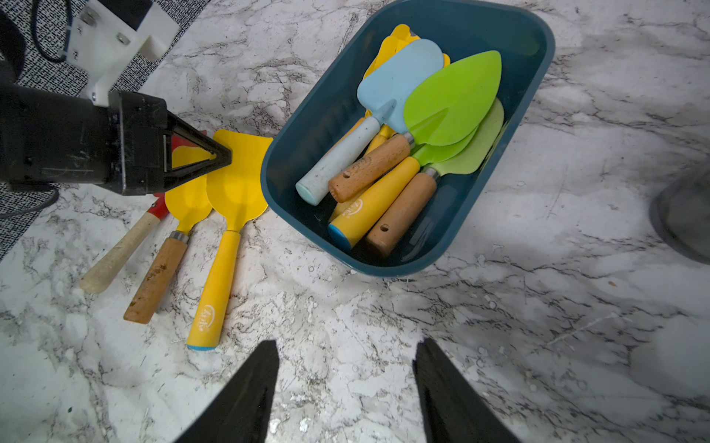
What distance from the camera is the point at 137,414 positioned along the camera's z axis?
227 millimetres

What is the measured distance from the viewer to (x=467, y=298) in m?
0.199

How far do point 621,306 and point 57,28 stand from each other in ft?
2.553

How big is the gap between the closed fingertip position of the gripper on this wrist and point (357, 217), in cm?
11.1

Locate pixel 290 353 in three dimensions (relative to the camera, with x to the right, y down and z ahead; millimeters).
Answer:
(-47, 112, 215)

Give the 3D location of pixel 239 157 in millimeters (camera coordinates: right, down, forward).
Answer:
(-122, -62, 288)

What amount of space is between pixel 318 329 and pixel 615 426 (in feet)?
0.664

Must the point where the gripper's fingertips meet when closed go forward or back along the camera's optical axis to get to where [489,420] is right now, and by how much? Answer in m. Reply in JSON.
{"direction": "back", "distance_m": 0.035}

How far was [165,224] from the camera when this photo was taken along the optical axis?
306 millimetres

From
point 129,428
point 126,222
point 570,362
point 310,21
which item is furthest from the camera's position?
point 310,21

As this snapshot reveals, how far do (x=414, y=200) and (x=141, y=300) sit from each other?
269 millimetres

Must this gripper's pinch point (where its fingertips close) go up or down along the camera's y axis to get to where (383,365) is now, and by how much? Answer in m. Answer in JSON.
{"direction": "down", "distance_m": 0.060}

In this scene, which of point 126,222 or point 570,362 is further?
point 126,222

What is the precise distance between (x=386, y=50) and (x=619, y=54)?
23.0 cm

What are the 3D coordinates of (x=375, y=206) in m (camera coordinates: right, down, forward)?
(0.025, -0.006, 0.202)

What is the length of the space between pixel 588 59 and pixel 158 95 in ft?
1.936

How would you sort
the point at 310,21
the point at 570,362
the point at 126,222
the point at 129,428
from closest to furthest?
the point at 570,362 < the point at 129,428 < the point at 126,222 < the point at 310,21

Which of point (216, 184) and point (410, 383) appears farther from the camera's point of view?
point (216, 184)

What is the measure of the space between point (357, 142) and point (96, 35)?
0.684ft

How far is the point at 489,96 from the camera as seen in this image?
8.82 inches

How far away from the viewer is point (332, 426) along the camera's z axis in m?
0.188

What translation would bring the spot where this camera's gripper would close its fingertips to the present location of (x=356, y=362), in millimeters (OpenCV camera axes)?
(8, 61, 105)

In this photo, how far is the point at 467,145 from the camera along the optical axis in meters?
0.221

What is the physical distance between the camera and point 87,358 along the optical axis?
10.31 inches

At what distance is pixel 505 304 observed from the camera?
0.626ft

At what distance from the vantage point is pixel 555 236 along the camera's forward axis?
0.200m
